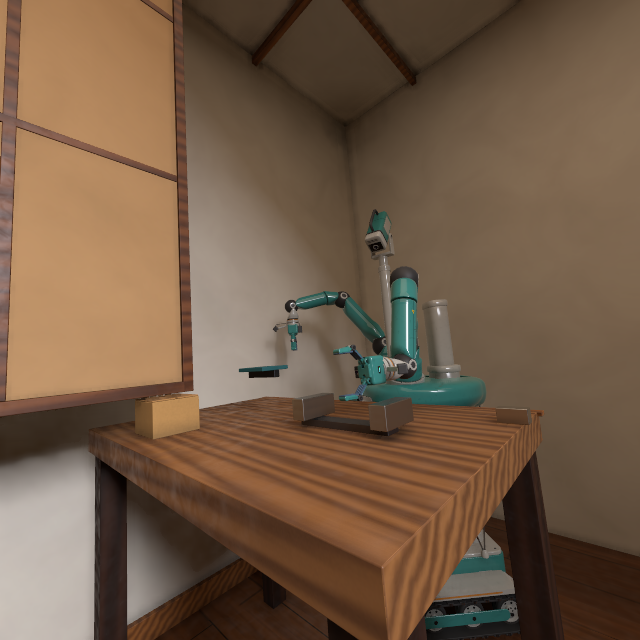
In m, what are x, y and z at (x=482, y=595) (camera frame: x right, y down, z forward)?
(0.572, 0.969, 1.093)

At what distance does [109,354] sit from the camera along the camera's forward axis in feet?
2.620

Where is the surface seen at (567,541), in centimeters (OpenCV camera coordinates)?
(125.0, 111.9, 157.0)

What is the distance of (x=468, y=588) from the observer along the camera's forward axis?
1.118 metres

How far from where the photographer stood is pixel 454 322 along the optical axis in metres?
2.026

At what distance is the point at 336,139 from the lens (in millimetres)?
2603

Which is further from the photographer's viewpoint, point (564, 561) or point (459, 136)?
point (459, 136)

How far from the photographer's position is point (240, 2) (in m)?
1.722

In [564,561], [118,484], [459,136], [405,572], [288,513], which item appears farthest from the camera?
[459,136]

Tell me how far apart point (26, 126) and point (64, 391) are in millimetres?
635

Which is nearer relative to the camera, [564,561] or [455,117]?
[564,561]

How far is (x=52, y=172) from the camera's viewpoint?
2.510ft

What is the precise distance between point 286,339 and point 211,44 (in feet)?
5.822

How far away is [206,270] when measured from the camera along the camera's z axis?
62.46 inches

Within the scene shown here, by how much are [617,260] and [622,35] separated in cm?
110.2

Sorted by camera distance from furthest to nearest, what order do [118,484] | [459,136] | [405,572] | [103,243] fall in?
[459,136] > [118,484] > [103,243] > [405,572]

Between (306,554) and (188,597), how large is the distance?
1450 mm

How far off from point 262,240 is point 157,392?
1230 millimetres

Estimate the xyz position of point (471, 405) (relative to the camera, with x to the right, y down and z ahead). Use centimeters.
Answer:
(58.5, 33.0, 119.9)

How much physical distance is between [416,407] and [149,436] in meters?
0.732

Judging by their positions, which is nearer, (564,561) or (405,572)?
(405,572)

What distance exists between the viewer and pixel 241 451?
1.995 ft

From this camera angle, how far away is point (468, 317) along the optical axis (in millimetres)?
1967
